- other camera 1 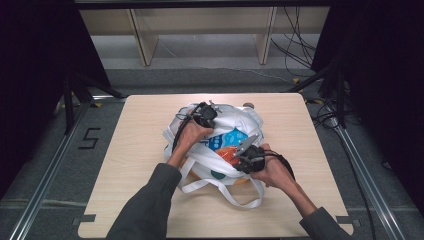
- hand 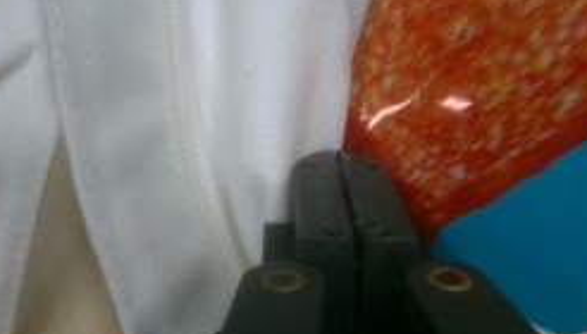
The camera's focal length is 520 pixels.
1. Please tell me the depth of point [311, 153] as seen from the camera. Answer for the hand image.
105 millimeters or so.
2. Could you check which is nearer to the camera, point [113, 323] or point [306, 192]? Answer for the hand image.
Point [306, 192] sits closer.
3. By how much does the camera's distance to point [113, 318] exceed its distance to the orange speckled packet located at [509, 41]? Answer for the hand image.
My estimate is 65 millimeters.
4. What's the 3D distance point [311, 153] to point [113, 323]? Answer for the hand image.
My estimate is 93 millimeters.
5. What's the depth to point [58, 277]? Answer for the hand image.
Around 159 millimeters.
